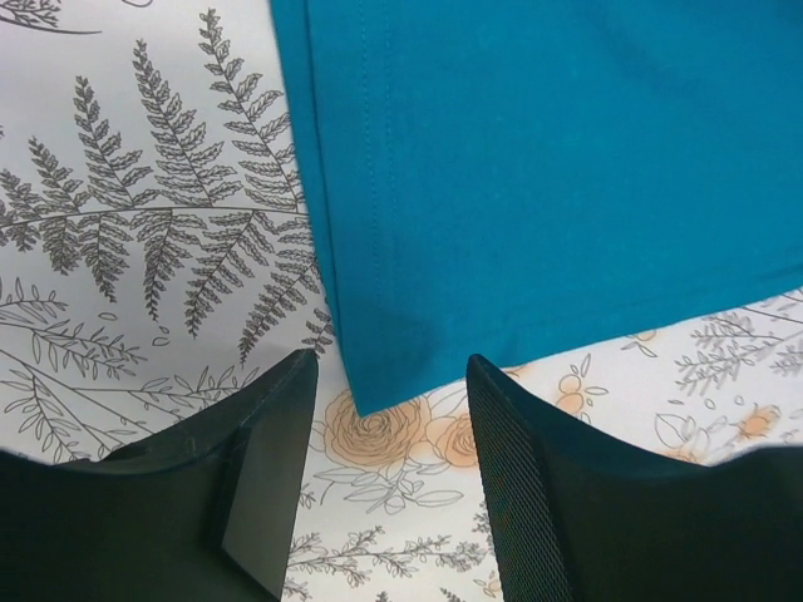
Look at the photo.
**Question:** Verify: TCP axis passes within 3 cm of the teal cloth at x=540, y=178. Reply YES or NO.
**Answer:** NO.

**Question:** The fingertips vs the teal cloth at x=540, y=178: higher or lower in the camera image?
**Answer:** In the camera image, the fingertips appear lower than the teal cloth at x=540, y=178.

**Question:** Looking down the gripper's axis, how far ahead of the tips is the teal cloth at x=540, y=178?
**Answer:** Looks like 5.2 cm.

